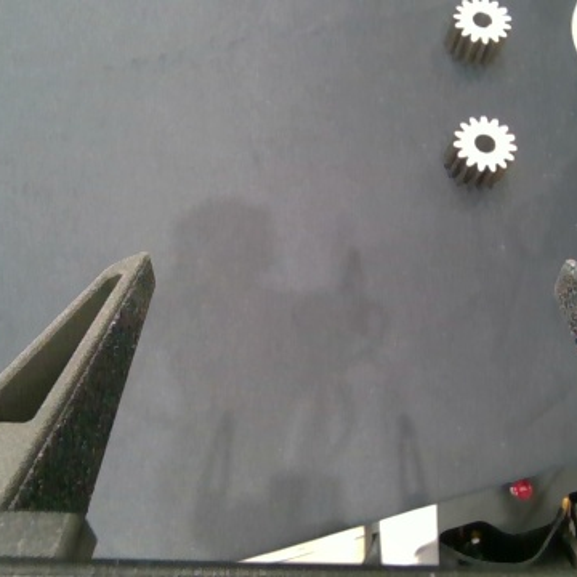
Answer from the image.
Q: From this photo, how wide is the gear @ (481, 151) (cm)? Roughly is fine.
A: That'd be about 4 cm.
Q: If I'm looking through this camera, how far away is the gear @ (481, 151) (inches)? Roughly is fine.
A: Close to 14 in.
